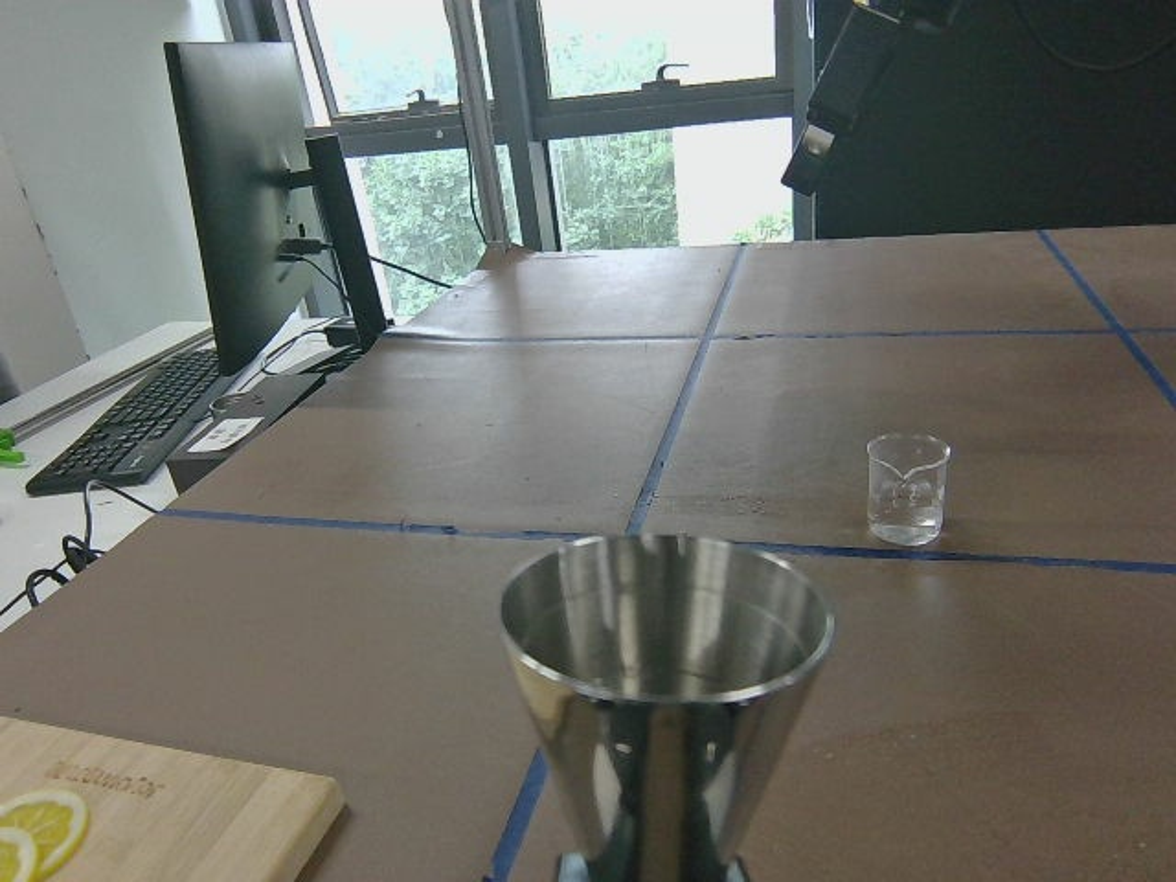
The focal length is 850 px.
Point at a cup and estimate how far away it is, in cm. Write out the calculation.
Position in the image: (908, 513)
Opposite edges: (870, 489), (943, 489)
Size in pixels = 943 - 870 = 73 px
Real size ≈ 4.4 cm
Distance = focal length × real size / size in pixels = 850 × 4.4 / 73 = 51.2 cm
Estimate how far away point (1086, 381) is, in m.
0.733
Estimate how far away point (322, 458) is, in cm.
76.3
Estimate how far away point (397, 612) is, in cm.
54.6
